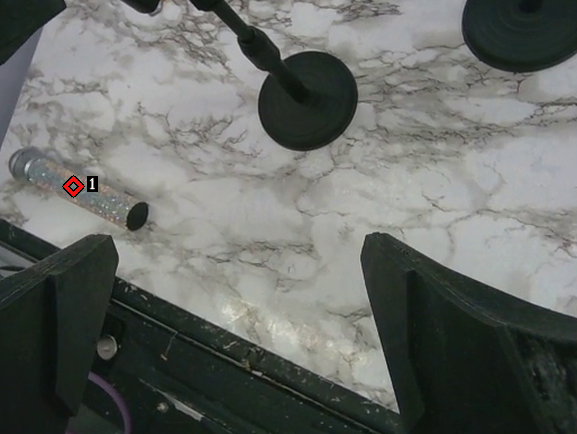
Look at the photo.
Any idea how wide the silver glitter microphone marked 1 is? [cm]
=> 4.0 centimeters.
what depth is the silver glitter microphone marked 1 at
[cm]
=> 56.0 centimeters.
